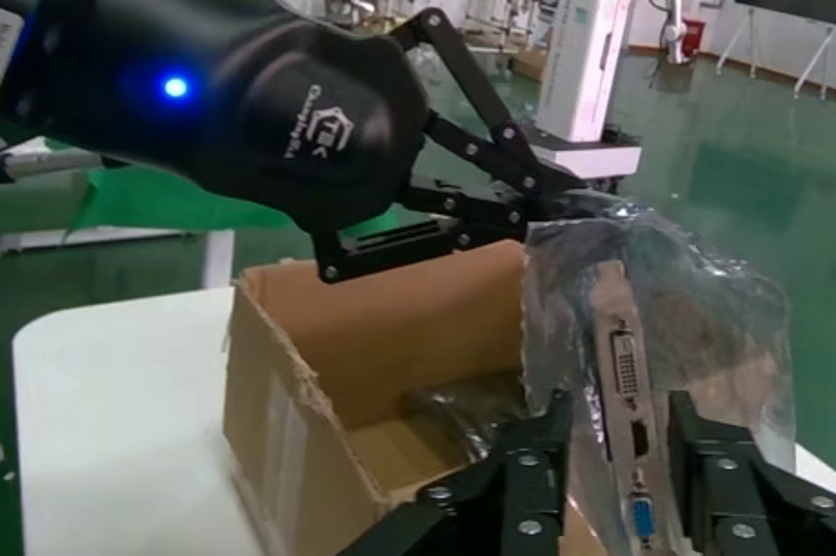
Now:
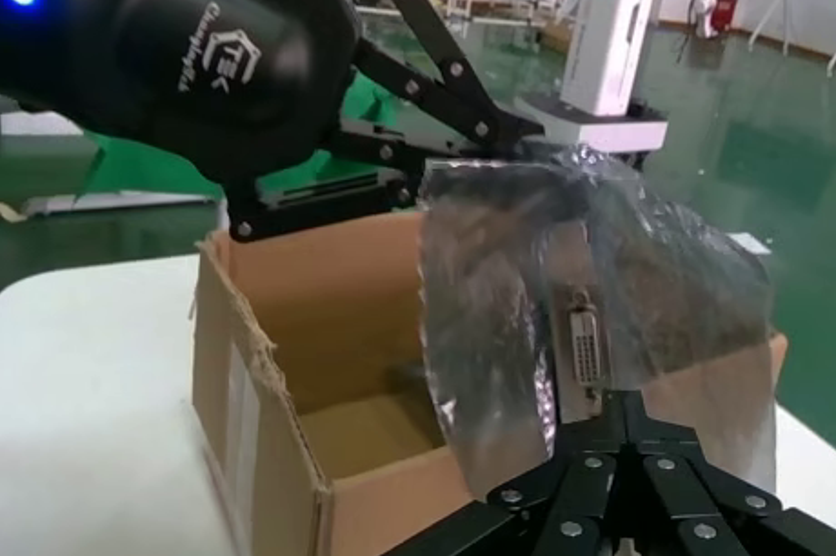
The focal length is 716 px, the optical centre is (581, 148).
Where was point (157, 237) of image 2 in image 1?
[131, 270]
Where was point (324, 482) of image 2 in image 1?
[380, 493]
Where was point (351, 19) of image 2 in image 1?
[424, 94]
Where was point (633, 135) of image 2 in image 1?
[607, 160]
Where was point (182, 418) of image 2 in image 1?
[209, 448]
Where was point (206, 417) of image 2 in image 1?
[239, 444]
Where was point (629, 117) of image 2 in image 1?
[603, 142]
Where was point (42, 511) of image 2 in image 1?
[87, 538]
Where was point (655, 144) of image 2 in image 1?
[629, 169]
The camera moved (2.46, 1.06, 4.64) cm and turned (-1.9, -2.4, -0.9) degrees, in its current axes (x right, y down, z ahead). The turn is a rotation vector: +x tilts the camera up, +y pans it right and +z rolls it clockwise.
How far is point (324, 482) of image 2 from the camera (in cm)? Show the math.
Match in image 1: (380, 493)
Lens distortion: small
Without the rotation = (380, 493) rotated by (1.9, 2.4, 0.9) degrees = (410, 458)
Parallax in x = 410 - 324 = 86 px
Pixels from centre = 410 - 581 = -171 px
Depth = (focal length · move right - pixels from centre · move ahead) / parallax = (716 · 2.46 - (-171) · 4.64) / 86 = (1761.36 - (-793.44)) / 86 = 2554.8 / 86 = 29.7 cm
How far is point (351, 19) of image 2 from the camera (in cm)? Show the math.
Match in image 1: (424, 94)
Lens distortion: small
Without the rotation = (424, 94) rotated by (1.9, 2.4, 0.9) degrees = (456, 68)
Parallax in x = 456 - 351 = 105 px
Pixels from centre = 456 - 581 = -125 px
Depth = (focal length · move right - pixels from centre · move ahead) / parallax = (716 · 2.46 - (-125) · 4.64) / 105 = (1761.36 - (-580)) / 105 = 2341.36 / 105 = 22.3 cm
